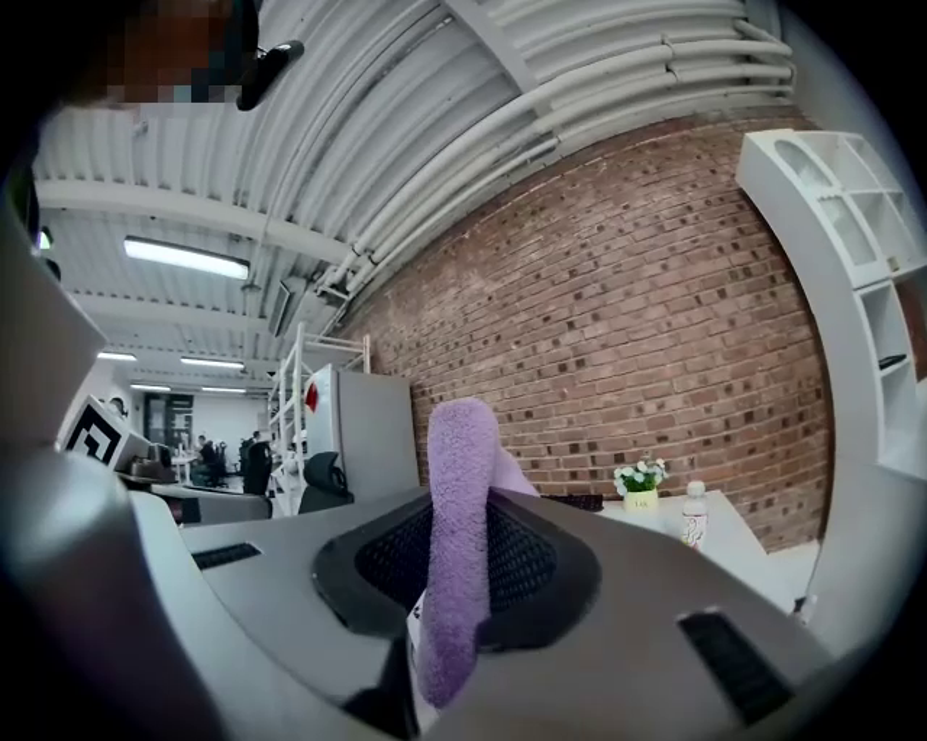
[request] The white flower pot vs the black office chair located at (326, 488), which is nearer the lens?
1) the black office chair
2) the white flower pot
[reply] 2
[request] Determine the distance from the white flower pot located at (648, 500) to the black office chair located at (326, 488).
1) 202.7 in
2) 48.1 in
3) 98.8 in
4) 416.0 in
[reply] 2
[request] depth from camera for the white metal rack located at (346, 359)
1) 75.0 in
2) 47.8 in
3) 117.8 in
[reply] 1
